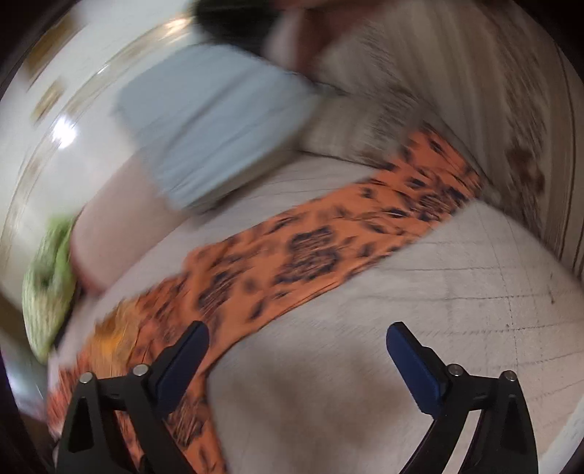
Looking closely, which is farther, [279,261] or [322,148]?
[322,148]

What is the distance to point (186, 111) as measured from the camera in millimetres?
315

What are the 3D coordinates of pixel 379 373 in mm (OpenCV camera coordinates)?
(65, 91, 146)

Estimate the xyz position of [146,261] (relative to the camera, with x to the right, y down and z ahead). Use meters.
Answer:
(-0.364, 0.017, 0.463)

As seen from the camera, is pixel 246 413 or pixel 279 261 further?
pixel 279 261

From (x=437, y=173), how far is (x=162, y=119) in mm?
464

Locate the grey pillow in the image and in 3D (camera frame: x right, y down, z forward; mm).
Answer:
(215, 120), at (-137, -233, 320)

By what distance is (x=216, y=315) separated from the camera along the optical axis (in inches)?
9.62

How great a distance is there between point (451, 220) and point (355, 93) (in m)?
0.265

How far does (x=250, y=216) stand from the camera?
12.93 inches

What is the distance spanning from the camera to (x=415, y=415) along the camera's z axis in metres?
0.114

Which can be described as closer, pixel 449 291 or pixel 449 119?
pixel 449 291

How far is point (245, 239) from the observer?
30.1cm

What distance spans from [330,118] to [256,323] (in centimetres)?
32.3

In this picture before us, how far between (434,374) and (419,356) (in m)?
0.013

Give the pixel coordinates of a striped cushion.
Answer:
[474,91]

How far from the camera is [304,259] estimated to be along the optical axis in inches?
9.37

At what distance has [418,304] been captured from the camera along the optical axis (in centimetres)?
16.1

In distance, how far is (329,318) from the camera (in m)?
0.191
